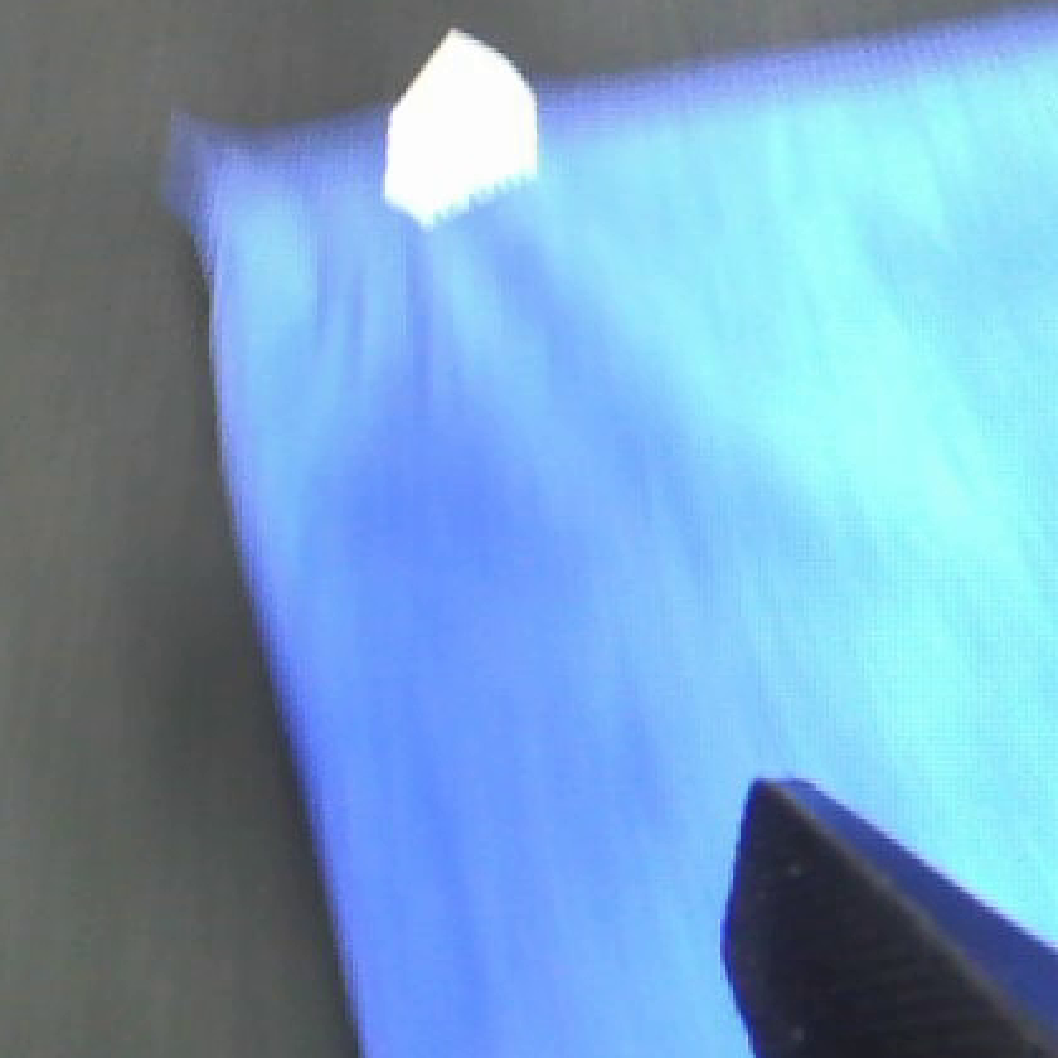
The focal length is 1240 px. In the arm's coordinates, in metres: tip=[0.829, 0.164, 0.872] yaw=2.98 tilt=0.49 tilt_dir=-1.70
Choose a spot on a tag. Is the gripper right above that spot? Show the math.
Tag: at (454, 124)
Going straight down, the gripper lands at: (340, 778)
Gap right in the picture ≈ 0.022 m
Gap up in the picture ≈ 0.142 m
Picture right, in the arm's axes = (cos(yaw), sin(yaw)) = (cos(2.98), sin(2.98)) = (-0.987, 0.161)
Picture up, in the arm's axes = (-sin(yaw), cos(yaw)) = (-0.161, -0.987)
Move = gap right * picture right + gap up * picture up = 0.022 * (-0.987, 0.161) + 0.142 * (-0.161, -0.987) = (-0.045, -0.137) m
Goal = tip + move = (0.829, 0.164) + (-0.045, -0.137) = (0.784, 0.027) m
Length of the move = sqrt((-0.045)^2 + (-0.137)^2) = 0.144 m
Lined up (within 0.02 m)? 0.144 >= 0.02, so no
